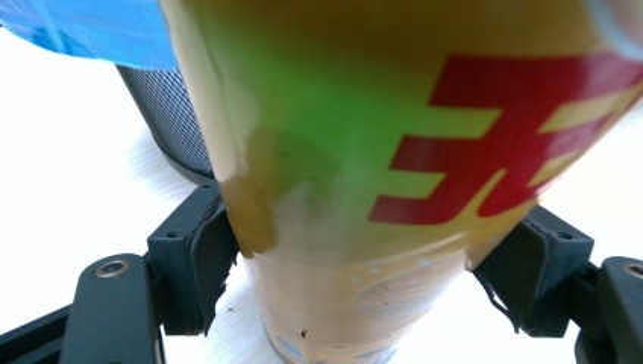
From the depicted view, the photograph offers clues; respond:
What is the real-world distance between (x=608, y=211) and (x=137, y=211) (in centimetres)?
33.5

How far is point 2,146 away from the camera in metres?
0.260

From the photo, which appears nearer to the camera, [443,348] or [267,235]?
[267,235]

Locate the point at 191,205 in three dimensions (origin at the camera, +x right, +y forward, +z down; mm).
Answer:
(-32, 82, 6)

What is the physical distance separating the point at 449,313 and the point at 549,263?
0.431 feet

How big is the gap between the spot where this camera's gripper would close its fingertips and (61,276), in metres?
0.194

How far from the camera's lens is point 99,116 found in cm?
28.4

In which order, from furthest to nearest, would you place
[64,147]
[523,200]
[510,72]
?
1. [64,147]
2. [523,200]
3. [510,72]

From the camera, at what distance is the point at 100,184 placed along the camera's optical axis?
0.239m

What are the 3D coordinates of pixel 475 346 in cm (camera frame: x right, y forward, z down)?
(8.2, 17.4, 8.8)

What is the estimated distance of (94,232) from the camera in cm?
21.6

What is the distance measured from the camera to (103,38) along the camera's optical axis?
11.2 cm

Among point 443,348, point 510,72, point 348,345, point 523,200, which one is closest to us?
point 510,72

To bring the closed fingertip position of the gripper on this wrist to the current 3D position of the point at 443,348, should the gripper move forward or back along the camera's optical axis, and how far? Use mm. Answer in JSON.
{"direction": "forward", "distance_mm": 60}

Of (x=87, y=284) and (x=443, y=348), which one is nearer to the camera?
(x=87, y=284)

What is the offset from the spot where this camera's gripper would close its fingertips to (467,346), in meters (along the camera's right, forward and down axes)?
(0.068, 0.061, 0.080)

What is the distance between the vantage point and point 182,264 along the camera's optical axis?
69mm

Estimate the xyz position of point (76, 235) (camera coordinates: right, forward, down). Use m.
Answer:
(-0.161, 0.215, 0.035)

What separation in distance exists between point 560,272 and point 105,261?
9.5 cm

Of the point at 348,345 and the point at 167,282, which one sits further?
the point at 348,345

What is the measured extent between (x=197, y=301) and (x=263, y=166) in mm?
42

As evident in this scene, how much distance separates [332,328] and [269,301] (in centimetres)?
1.9

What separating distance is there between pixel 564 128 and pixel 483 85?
1.4 cm

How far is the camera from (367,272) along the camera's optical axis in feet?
0.201

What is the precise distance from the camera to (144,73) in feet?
0.561

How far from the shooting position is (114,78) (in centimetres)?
32.1

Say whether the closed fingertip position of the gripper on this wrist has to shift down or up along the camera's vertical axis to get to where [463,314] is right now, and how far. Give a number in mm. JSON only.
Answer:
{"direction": "down", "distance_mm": 67}
